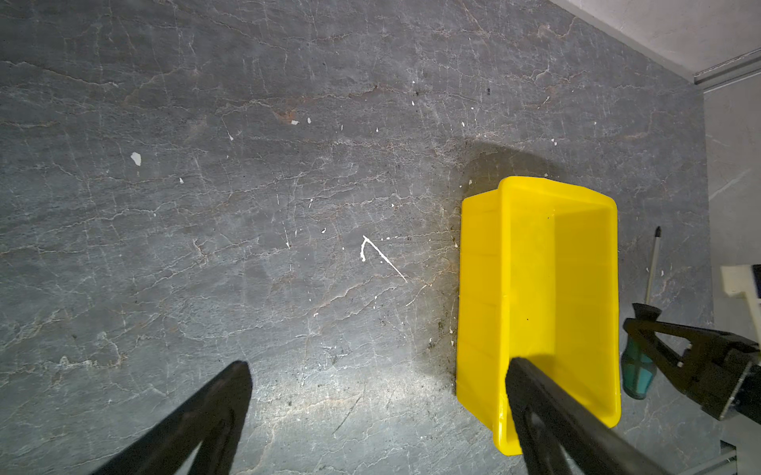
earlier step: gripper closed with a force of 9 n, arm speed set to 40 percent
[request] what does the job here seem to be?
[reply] moving a screwdriver, maybe into the bin
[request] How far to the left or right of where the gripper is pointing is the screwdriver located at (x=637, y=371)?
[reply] 31.9 centimeters to the right
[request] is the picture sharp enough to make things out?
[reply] yes, it's mostly clear and evenly lit, with a few soft shadows.
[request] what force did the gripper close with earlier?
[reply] it closed with a force of 9 n.
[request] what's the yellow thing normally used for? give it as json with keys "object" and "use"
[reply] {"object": "yellow bin", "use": "holding or storing small items"}
